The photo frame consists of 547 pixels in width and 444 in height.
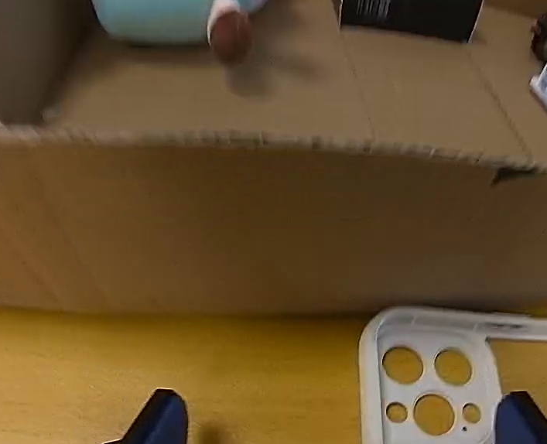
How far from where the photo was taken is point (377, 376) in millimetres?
136

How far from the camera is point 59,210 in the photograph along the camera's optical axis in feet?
0.328

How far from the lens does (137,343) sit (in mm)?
145

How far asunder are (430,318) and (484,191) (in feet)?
0.208

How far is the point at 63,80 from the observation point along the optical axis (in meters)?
0.236

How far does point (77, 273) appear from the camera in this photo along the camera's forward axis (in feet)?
0.408

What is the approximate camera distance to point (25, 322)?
146mm

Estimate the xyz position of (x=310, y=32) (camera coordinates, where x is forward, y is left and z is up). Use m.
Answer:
(0.290, -0.021, 0.123)

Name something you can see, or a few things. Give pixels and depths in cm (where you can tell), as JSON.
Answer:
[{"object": "shallow cardboard box", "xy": [317, 229], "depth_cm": 11.0}, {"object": "clear phone case", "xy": [480, 437]}]

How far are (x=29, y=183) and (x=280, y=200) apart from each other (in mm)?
55

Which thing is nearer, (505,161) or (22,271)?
(505,161)

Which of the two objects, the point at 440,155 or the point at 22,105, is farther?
the point at 22,105

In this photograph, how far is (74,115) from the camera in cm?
21.5

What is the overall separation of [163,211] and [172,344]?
0.060 meters

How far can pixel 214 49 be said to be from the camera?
213 millimetres

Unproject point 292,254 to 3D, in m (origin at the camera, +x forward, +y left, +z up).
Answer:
(0.119, -0.005, -0.008)

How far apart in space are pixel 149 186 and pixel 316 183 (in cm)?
3.4

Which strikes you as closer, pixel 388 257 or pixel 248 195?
pixel 248 195
